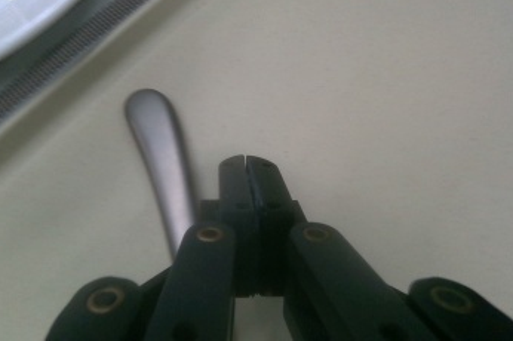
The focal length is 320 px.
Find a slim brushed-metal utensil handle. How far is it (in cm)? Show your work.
Pixel: (163, 166)
Endpoints: (148, 177), (189, 164)
Span in the image = sqrt((189 - 148)^2 + (177 - 164)^2) = 43 px
Physical span: about 1.6 cm
Distance from the camera = focal length * physical span / span in the image = 320 * 1.6 / 43 = 11.9 cm
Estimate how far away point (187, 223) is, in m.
0.100
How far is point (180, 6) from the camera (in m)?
0.140
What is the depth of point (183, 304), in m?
0.051
